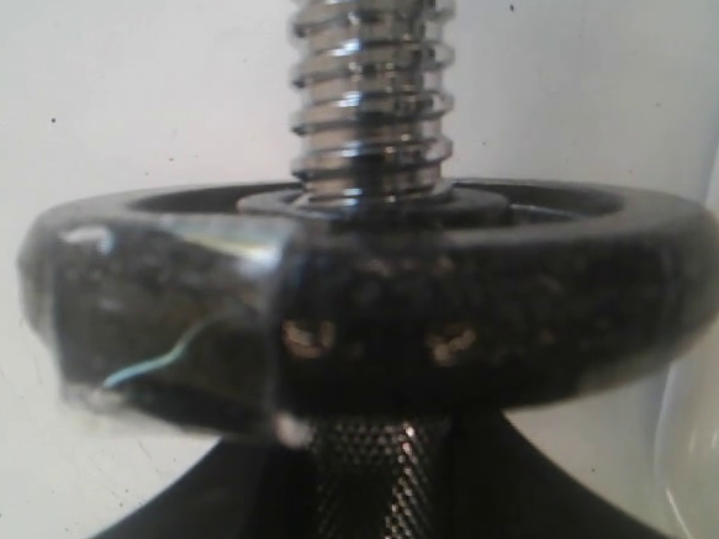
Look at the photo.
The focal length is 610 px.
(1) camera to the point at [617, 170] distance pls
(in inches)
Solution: The camera is separated from the point at [617, 170] by 5.8 in.
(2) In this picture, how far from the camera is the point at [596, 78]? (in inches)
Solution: The depth at the point at [596, 78] is 5.8 in.
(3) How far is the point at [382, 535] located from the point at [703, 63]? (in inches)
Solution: The point at [382, 535] and the point at [703, 63] are 5.0 in apart.
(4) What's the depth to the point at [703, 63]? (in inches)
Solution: Looking through the camera, the point at [703, 63] is about 5.6 in away.
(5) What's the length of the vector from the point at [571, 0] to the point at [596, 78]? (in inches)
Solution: Going straight from the point at [571, 0] to the point at [596, 78] covers 0.8 in.
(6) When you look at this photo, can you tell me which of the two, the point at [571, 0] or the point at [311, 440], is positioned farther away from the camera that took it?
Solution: In this photo, of the point at [571, 0] and the point at [311, 440], the more distant one is the point at [571, 0].
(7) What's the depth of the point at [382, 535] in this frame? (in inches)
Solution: Measured from the camera, the point at [382, 535] is 3.4 in away.
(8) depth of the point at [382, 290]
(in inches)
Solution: The photo places the point at [382, 290] at a depth of 3.0 in.
